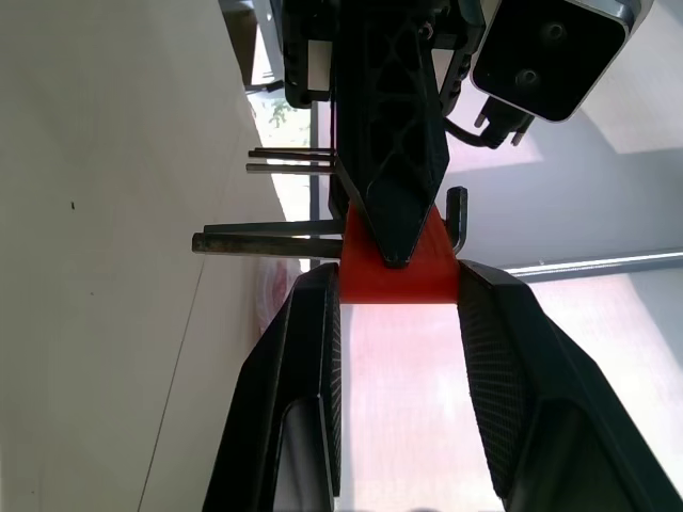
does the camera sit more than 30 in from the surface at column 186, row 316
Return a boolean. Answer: False
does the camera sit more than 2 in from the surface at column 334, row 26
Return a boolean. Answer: True
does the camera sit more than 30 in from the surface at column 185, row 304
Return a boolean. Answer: False
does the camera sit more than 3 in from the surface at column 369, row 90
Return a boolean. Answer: True
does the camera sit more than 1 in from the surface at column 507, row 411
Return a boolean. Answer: True
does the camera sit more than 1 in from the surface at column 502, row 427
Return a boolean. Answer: True
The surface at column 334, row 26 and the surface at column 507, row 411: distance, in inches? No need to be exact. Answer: Around 4 in.
